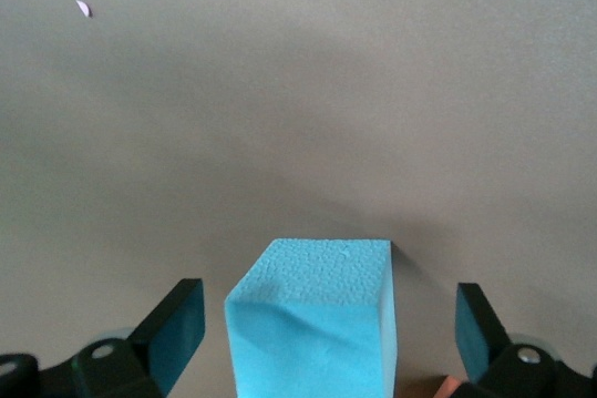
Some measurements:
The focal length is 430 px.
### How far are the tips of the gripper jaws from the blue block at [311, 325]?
The blue block at [311, 325] is located 1.3 centimeters from the end effector's fingertips.

